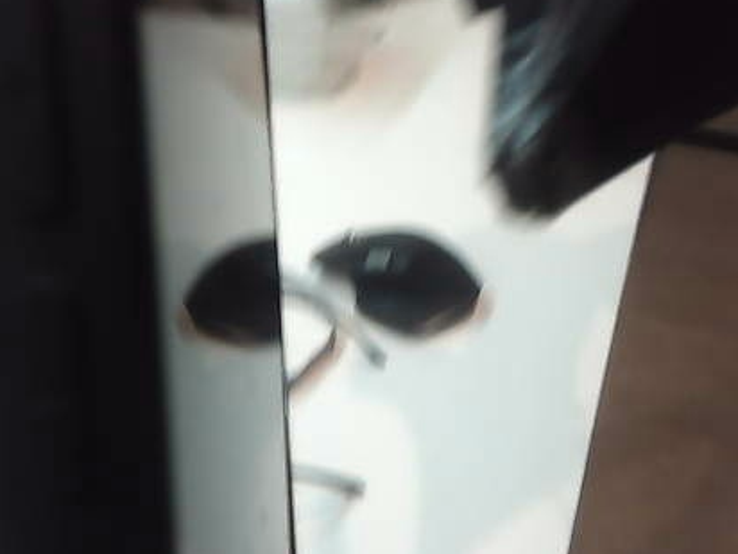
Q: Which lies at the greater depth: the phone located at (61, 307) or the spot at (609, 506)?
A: The spot at (609, 506).
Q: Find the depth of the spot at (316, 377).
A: Around 0.508 m.
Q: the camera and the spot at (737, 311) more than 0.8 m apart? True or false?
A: True.
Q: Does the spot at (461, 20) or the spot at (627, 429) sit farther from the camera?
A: The spot at (627, 429).
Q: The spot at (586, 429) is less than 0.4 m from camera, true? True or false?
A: False.
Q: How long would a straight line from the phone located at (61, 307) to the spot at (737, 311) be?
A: Around 1.926 m.
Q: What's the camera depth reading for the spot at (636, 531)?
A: Around 1.333 m.
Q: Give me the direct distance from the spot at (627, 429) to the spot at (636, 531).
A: Around 0.221 m.
